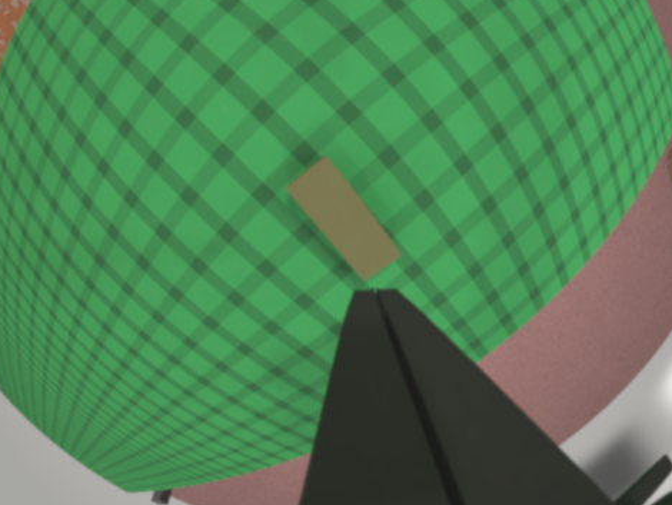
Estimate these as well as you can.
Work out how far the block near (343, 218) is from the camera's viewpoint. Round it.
0.15 metres
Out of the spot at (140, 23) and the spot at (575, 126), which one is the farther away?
the spot at (575, 126)
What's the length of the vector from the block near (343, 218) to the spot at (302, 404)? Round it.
0.19 metres
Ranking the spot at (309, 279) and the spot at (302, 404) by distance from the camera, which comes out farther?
the spot at (302, 404)
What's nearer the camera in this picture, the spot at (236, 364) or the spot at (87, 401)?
the spot at (236, 364)
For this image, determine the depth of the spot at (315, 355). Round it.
0.21 metres
